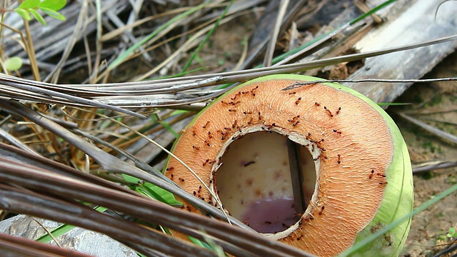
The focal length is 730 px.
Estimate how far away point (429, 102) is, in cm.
54.9
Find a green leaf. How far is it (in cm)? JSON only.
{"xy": [161, 194], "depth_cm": 41.0}
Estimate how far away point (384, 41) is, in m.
0.520
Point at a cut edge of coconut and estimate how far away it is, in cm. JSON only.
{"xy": [293, 138], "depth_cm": 39.9}
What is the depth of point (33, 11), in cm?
45.2
